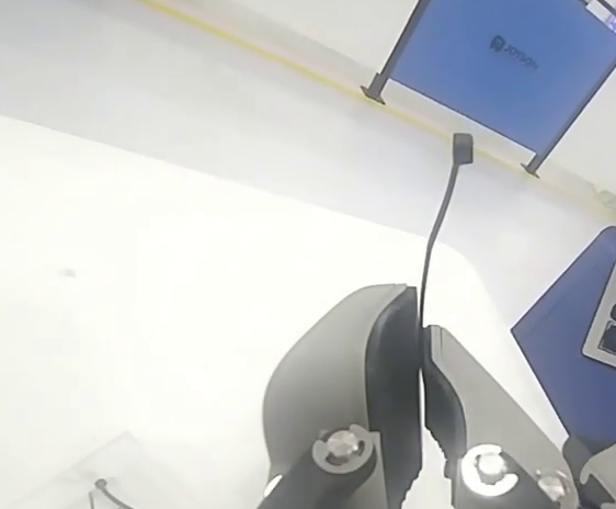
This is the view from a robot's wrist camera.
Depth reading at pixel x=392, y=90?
3.44 m
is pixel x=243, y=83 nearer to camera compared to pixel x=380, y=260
no
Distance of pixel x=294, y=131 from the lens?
2.59 m
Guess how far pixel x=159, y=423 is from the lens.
0.35 m
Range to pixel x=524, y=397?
0.53 m
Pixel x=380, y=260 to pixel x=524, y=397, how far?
0.23 m
